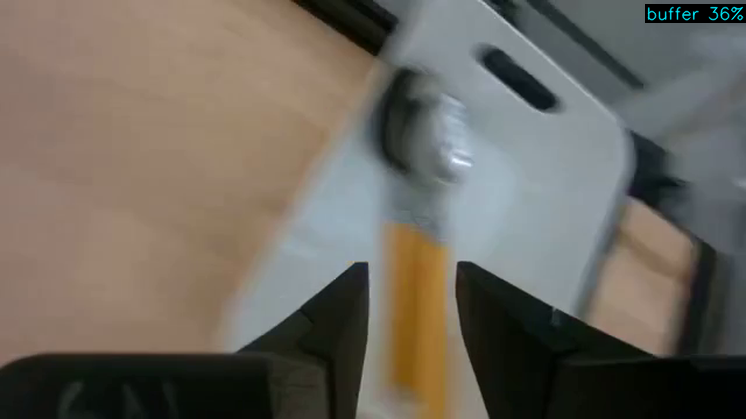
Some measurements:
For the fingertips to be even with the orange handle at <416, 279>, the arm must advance 11 centimeters.
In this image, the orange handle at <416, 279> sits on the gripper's right.
